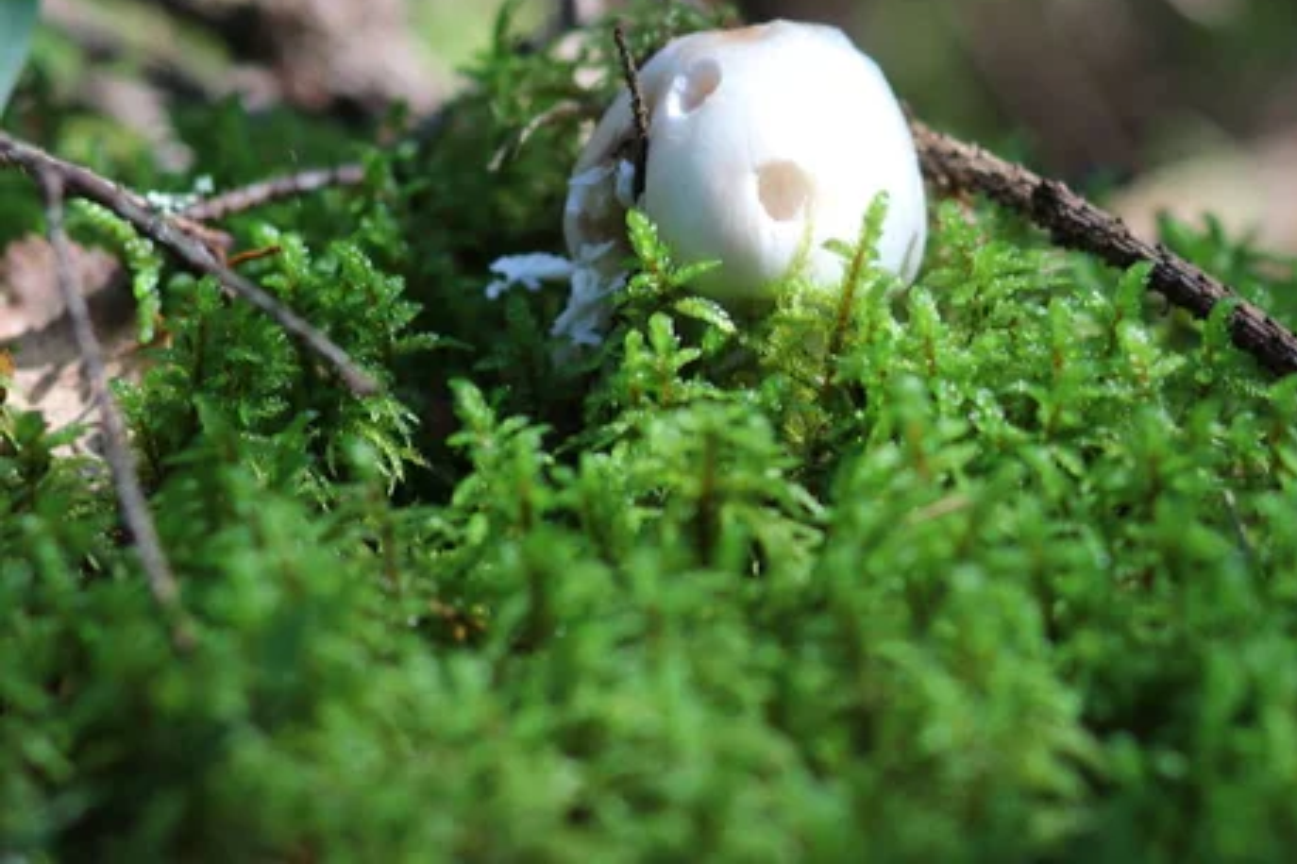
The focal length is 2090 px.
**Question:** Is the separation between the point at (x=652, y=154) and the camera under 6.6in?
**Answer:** No

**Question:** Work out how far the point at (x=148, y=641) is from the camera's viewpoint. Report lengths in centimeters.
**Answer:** The distance from the camera to the point at (x=148, y=641) is 20.8cm.

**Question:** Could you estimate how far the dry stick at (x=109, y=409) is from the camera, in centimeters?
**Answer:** The depth of the dry stick at (x=109, y=409) is 22.5cm.

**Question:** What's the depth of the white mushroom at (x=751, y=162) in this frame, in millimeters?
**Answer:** From the viewpoint of this photo, the white mushroom at (x=751, y=162) is 256mm away.

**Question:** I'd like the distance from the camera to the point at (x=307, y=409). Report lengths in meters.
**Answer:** In camera coordinates, the point at (x=307, y=409) has a depth of 0.263m.

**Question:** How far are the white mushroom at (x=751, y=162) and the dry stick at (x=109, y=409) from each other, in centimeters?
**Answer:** In the real scene, the white mushroom at (x=751, y=162) and the dry stick at (x=109, y=409) are separated by 8.0cm, point to point.

